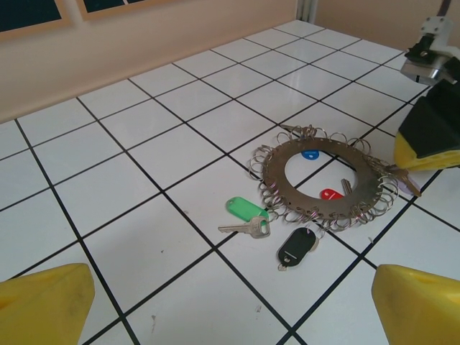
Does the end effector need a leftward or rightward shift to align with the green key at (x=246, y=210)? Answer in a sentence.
The answer is right.

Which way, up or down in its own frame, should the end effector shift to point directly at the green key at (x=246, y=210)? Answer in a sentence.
Go down.

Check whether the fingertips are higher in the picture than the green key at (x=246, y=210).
No.

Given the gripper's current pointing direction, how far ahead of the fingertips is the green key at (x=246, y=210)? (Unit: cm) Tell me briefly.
Approx. 19.0 cm.

